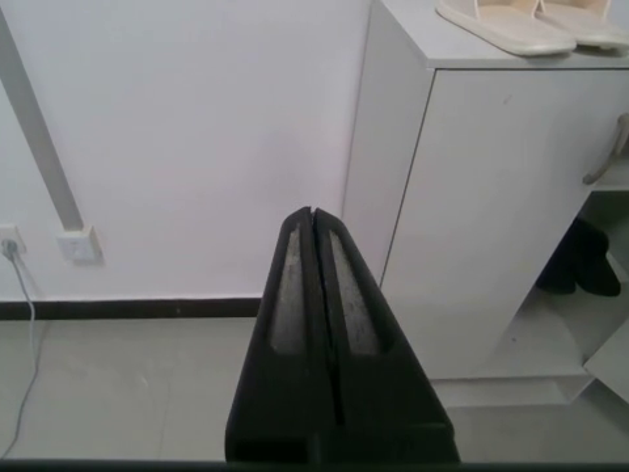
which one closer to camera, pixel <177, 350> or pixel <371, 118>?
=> pixel <371, 118>
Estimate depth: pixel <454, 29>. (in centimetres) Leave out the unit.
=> 52.7
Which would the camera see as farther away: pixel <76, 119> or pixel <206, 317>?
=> pixel <206, 317>
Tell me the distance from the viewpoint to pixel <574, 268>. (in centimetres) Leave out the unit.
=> 84.8
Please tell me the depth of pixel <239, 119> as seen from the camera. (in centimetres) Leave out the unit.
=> 78.8
